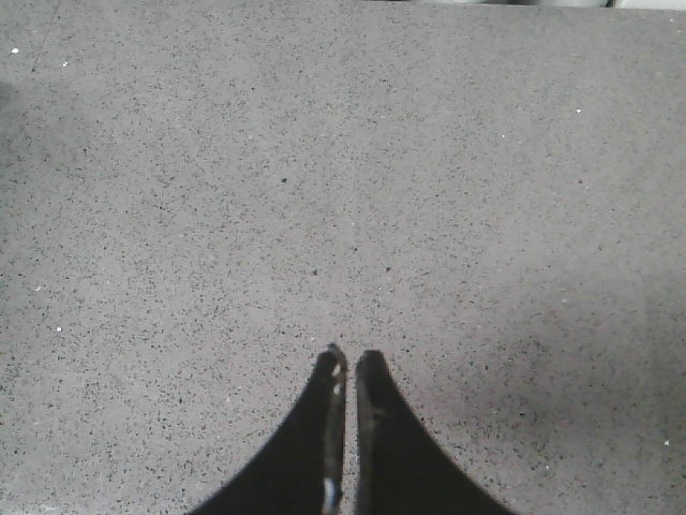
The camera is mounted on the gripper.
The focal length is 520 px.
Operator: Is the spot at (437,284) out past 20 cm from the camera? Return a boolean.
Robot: True
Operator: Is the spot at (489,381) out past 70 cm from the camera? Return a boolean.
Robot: False
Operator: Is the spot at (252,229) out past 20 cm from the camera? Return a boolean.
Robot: True
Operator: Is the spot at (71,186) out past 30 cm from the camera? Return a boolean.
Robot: True
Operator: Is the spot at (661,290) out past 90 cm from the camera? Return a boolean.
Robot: False
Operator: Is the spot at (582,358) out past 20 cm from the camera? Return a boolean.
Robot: True
